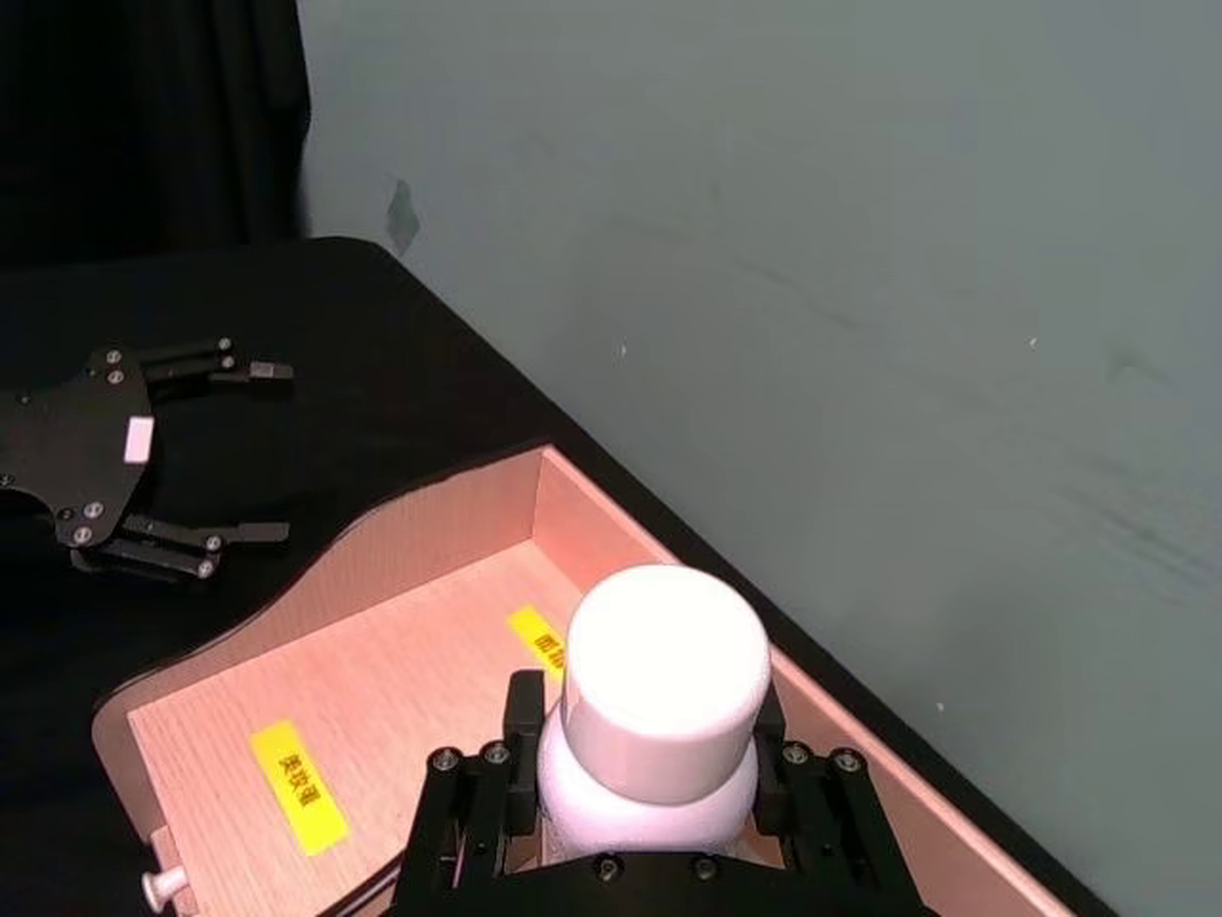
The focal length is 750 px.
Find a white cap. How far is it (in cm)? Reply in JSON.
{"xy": [669, 669], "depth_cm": 11.8}
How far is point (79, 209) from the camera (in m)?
0.788
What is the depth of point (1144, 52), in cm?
25.6
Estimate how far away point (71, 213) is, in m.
0.784
